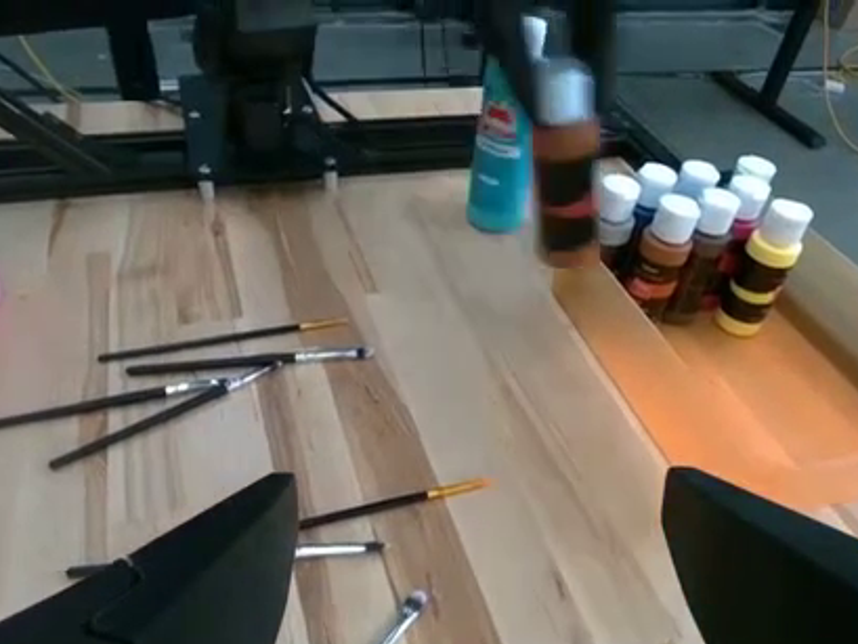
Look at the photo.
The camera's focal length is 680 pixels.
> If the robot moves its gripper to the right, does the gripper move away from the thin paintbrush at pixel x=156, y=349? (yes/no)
yes
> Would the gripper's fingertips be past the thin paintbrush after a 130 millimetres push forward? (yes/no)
no
